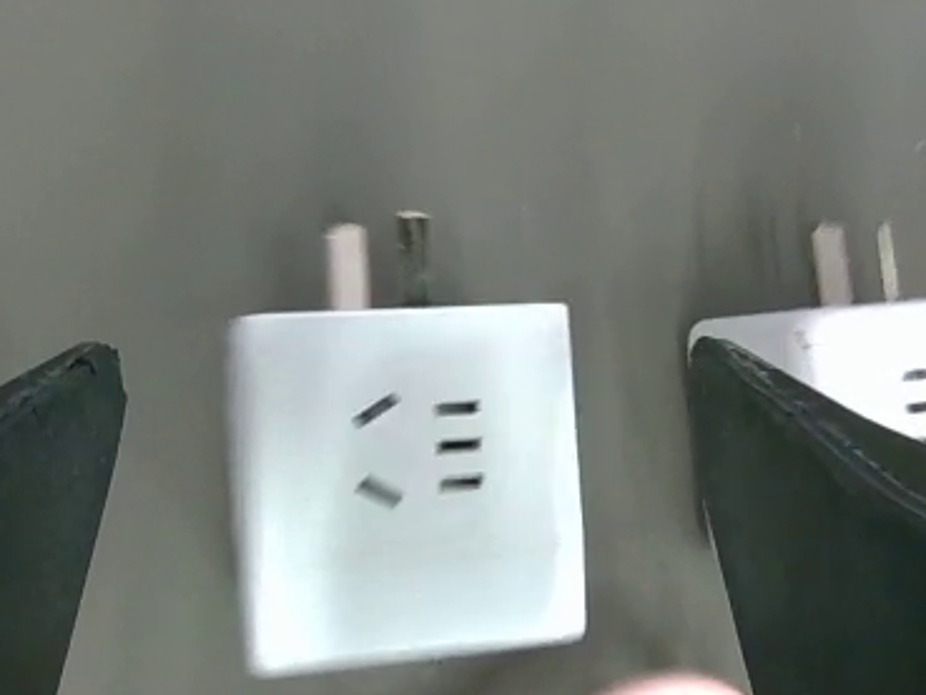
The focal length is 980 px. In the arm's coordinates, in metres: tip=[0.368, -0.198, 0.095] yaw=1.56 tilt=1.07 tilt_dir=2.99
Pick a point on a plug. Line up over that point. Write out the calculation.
Plug: at (407, 495)
Spot straight below the gripper: (373, 372)
Offset right in the picture: about 0.006 m
Offset up in the picture: about -0.021 m
Picture right, in the arm's axes = (cos(yaw), sin(yaw)) = (cos(1.56), sin(1.56)) = (0.011, 1.000)
Picture up, in the arm's axes = (-sin(yaw), cos(yaw)) = (-1.000, 0.011)
Move = offset right * picture right + offset up * picture up = 0.006 * (0.011, 1.000) + (-0.021) * (-1.000, 0.011) = (0.021, 0.006) m
New position = tip + move = (0.368, -0.198) + (0.021, 0.006) = (0.389, -0.192) m
Length of the move = sqrt(0.021^2 + 0.006^2) = 0.022 m
Lined up to begin with (within 0.02 m)? 0.022 >= 0.02, so no
